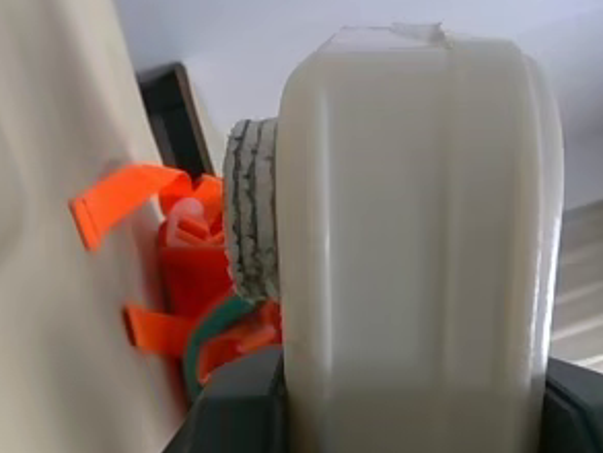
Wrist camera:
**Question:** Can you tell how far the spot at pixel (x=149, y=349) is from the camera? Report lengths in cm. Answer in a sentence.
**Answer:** The distance from the camera to the spot at pixel (x=149, y=349) is 38.3 centimetres.

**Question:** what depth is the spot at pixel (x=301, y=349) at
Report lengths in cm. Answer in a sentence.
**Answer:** In this image, the depth of the spot at pixel (x=301, y=349) is roughly 7.9 centimetres.

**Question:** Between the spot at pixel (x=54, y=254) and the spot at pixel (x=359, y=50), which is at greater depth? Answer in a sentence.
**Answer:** Comparing the spot at pixel (x=359, y=50) and the spot at pixel (x=54, y=254), the more distant object is the spot at pixel (x=54, y=254).

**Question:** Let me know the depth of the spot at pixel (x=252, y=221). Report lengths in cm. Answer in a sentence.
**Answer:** Along the camera's viewing axis, the spot at pixel (x=252, y=221) is 9.0 centimetres out.

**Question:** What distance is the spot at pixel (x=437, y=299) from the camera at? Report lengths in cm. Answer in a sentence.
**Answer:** The spot at pixel (x=437, y=299) is at a depth of 7.7 centimetres.

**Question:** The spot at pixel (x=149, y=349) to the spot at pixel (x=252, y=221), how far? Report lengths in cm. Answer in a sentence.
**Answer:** The actual distance between the spot at pixel (x=149, y=349) and the spot at pixel (x=252, y=221) is close to 30.6 centimetres.

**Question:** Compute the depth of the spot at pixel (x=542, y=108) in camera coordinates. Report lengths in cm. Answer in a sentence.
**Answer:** Relative to the camera, the spot at pixel (x=542, y=108) sits at a depth of 7.8 centimetres.

